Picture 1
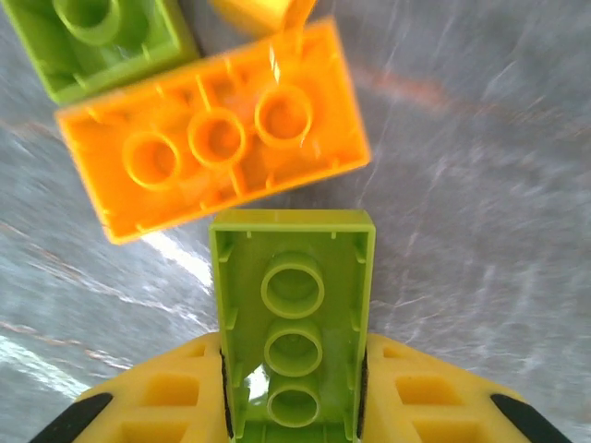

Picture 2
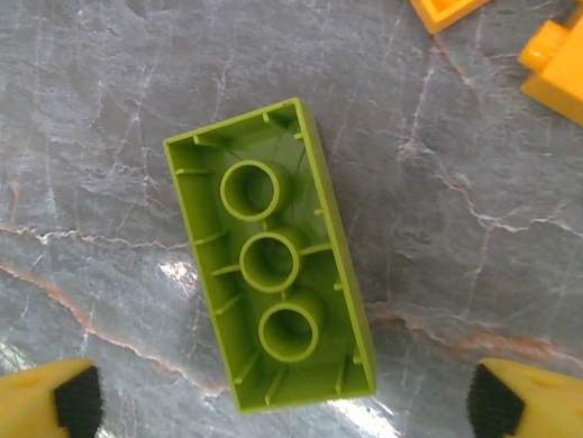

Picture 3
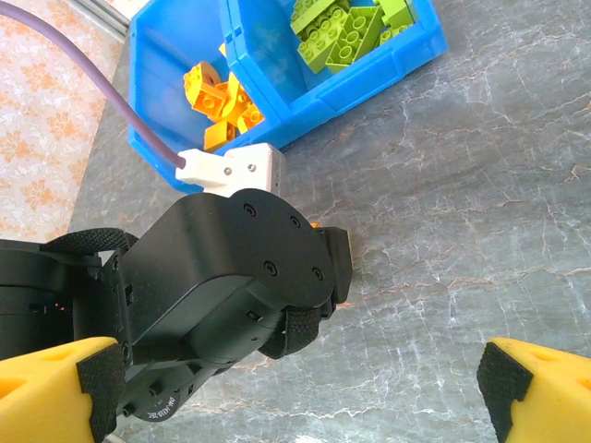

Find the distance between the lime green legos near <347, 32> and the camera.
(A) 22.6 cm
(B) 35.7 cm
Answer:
(B) 35.7 cm
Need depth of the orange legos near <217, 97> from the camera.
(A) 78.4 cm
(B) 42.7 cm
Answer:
(B) 42.7 cm
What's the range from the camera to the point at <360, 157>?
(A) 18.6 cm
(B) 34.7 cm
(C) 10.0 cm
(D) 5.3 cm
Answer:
(B) 34.7 cm
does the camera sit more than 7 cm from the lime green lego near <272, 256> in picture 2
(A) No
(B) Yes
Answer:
(B) Yes
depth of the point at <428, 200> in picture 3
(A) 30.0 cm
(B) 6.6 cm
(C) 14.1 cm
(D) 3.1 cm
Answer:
(A) 30.0 cm
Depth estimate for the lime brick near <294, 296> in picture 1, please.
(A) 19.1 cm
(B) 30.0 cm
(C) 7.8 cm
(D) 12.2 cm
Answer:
(C) 7.8 cm
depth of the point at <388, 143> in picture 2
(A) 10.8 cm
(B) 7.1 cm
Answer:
(A) 10.8 cm
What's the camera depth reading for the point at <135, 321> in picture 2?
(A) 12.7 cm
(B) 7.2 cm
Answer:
(A) 12.7 cm
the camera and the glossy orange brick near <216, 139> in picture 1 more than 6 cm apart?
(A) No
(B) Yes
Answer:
(B) Yes
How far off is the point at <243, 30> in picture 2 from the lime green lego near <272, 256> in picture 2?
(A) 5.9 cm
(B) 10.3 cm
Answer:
(A) 5.9 cm
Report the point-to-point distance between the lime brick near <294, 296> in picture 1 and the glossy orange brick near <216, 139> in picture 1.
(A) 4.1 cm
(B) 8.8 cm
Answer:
(A) 4.1 cm
